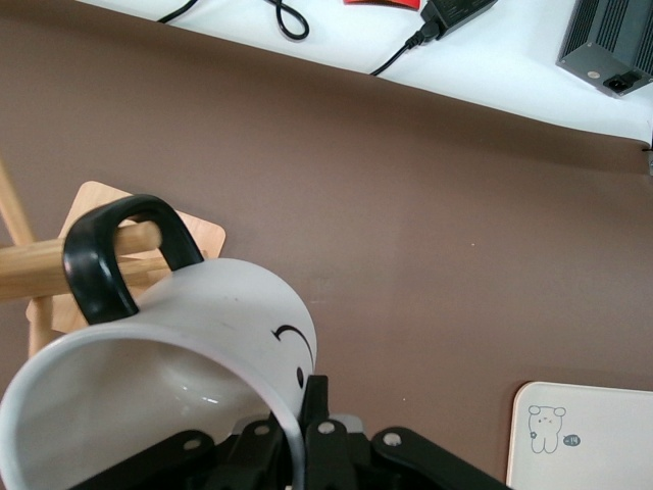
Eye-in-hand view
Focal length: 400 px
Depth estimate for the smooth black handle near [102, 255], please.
Roughly 110 mm
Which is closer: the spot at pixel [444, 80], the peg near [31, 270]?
The peg near [31, 270]
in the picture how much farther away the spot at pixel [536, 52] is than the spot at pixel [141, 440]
Roughly 415 mm
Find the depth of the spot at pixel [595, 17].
Roughly 538 mm
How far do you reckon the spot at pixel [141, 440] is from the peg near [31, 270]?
Roughly 84 mm
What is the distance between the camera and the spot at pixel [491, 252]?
Roughly 534 mm
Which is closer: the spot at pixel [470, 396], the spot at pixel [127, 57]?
The spot at pixel [127, 57]
